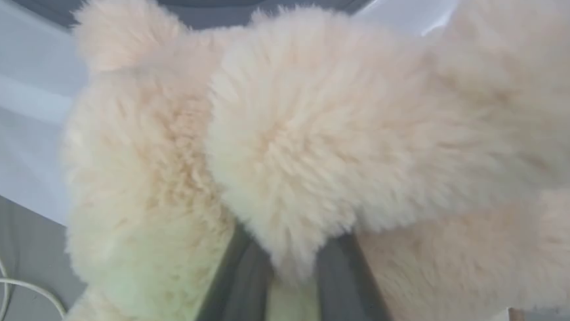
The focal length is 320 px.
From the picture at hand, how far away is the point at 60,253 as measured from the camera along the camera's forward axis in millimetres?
541

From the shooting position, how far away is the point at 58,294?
0.50 m

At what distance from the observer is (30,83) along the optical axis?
0.25 meters

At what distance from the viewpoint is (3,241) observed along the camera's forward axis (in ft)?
1.85
